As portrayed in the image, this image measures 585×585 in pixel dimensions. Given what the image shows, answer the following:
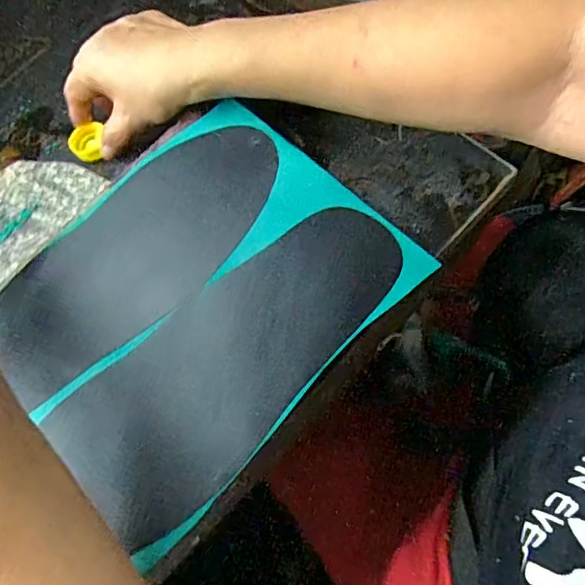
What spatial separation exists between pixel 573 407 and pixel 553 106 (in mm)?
238

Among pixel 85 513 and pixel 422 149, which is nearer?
pixel 85 513

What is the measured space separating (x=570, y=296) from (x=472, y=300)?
77 millimetres

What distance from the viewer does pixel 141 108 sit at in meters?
0.35

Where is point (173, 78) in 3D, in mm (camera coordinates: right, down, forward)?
(-77, -139, 329)

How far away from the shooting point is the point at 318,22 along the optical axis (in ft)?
0.98

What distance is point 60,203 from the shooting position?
1.222 ft

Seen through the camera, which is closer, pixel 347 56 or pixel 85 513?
pixel 85 513

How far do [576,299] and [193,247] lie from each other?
317 millimetres

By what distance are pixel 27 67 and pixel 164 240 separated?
0.24m

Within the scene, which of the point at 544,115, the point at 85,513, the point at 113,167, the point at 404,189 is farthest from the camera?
the point at 113,167

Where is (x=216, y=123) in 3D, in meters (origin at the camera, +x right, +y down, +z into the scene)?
(-0.052, -0.115, 0.346)

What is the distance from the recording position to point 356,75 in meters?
0.30

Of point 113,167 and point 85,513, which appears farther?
point 113,167

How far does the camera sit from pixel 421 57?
0.896 ft

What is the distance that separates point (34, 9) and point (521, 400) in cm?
56.6

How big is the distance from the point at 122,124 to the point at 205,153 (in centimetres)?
6.6

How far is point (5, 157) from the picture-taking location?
0.42 m

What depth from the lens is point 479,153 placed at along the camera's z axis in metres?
0.36

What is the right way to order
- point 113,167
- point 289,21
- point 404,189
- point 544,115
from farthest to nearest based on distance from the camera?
1. point 113,167
2. point 404,189
3. point 289,21
4. point 544,115

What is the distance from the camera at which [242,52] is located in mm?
309

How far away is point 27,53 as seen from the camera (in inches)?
18.42

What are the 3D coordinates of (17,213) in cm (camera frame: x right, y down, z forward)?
(-20.2, -5.8, 37.3)
